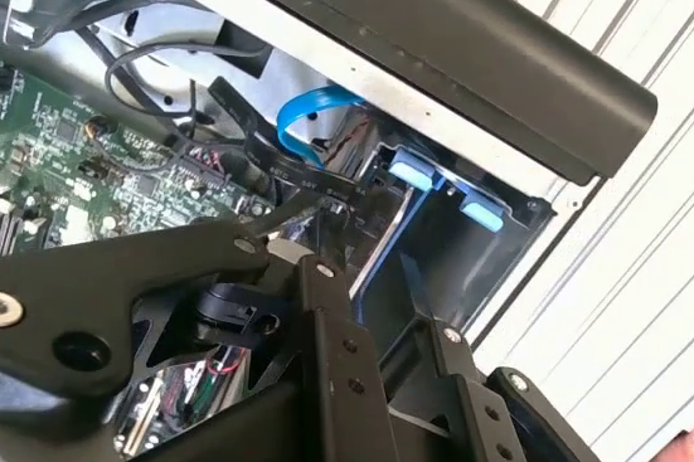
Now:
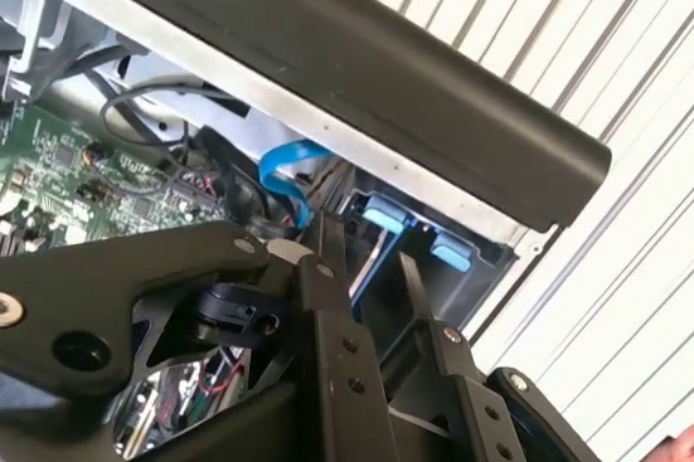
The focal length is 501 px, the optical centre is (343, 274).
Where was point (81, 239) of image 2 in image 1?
[82, 221]
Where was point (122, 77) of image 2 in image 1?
[129, 34]
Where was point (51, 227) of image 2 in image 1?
[51, 207]
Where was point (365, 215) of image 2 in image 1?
[392, 170]
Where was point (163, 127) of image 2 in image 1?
[168, 101]
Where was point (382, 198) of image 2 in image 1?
[409, 152]
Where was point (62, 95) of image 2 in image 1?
[64, 67]
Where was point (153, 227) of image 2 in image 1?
[157, 208]
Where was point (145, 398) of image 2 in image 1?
[148, 387]
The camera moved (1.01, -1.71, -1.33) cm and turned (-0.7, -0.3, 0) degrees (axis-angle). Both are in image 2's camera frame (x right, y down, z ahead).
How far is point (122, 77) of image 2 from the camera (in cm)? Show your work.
Match in image 1: (129, 34)
Lens distortion: small
With the camera's turn undone = (129, 34) rotated by (0.7, 0.3, 0) degrees = (131, 27)
Disparity in y = 27 − 77 = -50 px
Pixels from centre = 27 − 274 = -247 px
Depth = (focal length × move down − pixels from centre × move ahead) / disparity = (501 × (-1.71) − (-247) × (-1.33)) / (-50) = (-856.71 − 328.51) / (-50) = -1185.22 / (-50) = 23.7 cm
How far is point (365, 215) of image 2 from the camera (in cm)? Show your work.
Match in image 1: (392, 170)
Lens distortion: small
With the camera's turn undone = (392, 170) rotated by (0.7, 0.3, 0) degrees = (395, 164)
Disparity in y = 164 − 215 = -51 px
Pixels from centre = 164 − 274 = -110 px
Depth = (focal length × move down − pixels from centre × move ahead) / disparity = (501 × (-1.71) − (-110) × (-1.33)) / (-51) = (-856.71 − 146.3) / (-51) = -1003.01 / (-51) = 19.7 cm
